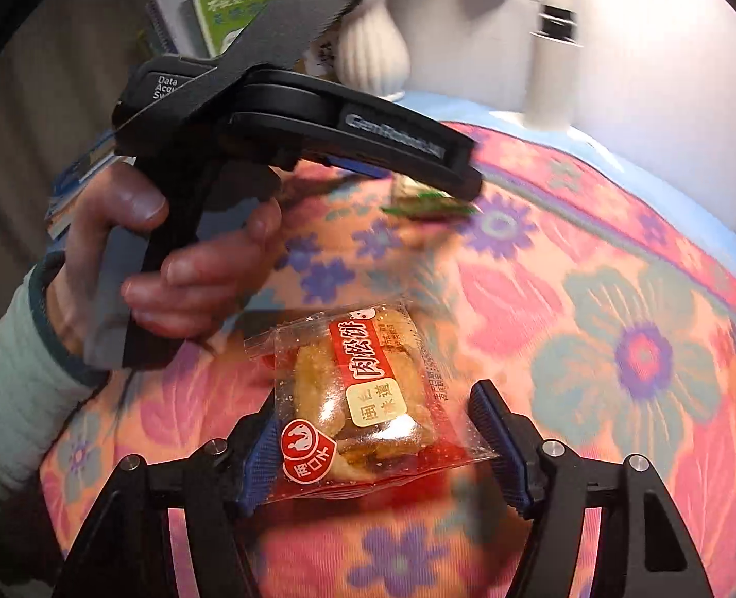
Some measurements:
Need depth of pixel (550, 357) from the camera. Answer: It's roughly 12.6 centimetres from the lens.
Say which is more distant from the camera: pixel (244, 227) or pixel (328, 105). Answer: Pixel (244, 227), it's more distant.
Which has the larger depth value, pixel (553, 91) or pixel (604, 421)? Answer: Pixel (553, 91) is further.
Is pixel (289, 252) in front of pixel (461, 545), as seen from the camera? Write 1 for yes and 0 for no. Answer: 0
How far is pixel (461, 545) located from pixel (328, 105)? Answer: Approximately 15.8 centimetres.
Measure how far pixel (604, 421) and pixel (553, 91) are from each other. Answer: roughly 26.6 centimetres
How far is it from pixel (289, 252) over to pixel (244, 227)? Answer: Around 6.1 centimetres, point to point.
